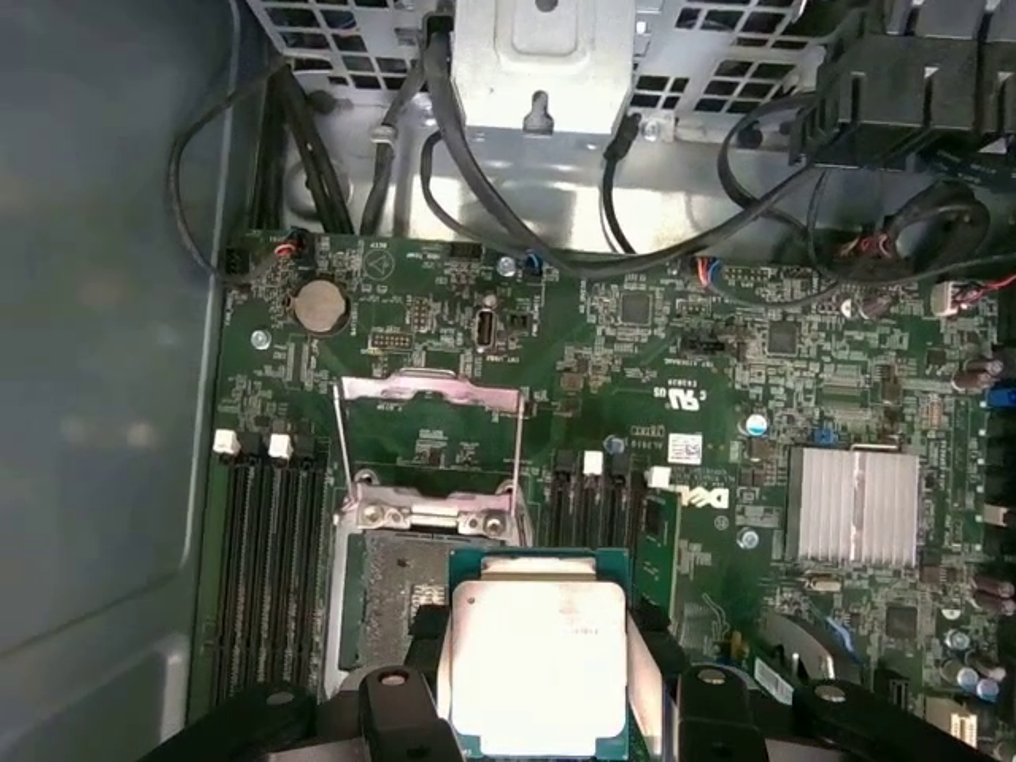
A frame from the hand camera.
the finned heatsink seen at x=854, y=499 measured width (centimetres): 4.6
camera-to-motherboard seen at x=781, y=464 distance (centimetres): 24.3
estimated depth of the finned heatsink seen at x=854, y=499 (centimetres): 23.2
